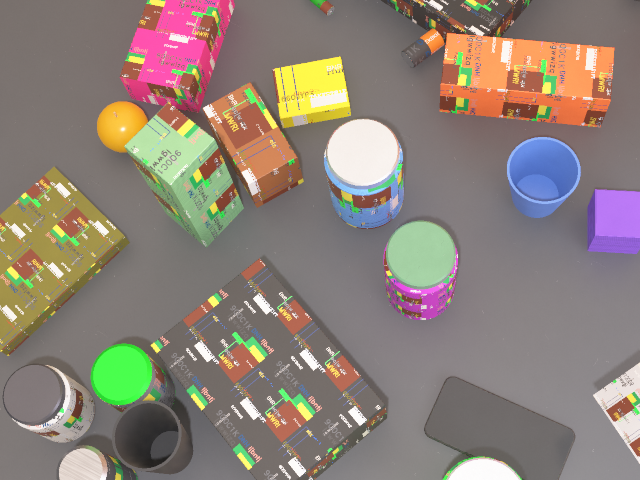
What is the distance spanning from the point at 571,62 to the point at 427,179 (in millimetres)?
218

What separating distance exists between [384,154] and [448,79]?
0.157 m

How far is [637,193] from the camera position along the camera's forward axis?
1.176m

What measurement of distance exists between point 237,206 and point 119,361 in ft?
0.845

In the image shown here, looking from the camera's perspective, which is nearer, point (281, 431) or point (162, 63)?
point (281, 431)

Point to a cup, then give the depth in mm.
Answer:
[151, 439], 1174 mm

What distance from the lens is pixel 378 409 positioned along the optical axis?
3.581 feet

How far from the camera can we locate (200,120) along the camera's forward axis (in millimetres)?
1319

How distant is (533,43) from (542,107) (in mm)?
77

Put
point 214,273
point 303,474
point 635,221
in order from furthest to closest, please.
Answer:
point 214,273, point 635,221, point 303,474

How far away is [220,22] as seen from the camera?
1.328 m

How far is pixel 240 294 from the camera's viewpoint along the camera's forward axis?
114.7cm

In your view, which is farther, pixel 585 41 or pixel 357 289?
pixel 585 41

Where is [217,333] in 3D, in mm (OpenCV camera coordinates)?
(-112, 103, 1134)

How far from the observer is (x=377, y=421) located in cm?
114.3

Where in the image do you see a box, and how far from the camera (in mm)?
(270, 379), 1112 mm

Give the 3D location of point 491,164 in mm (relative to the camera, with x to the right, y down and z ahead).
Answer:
(210, -92, 1265)

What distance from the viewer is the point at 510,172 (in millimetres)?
1192

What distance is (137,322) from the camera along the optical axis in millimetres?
1235
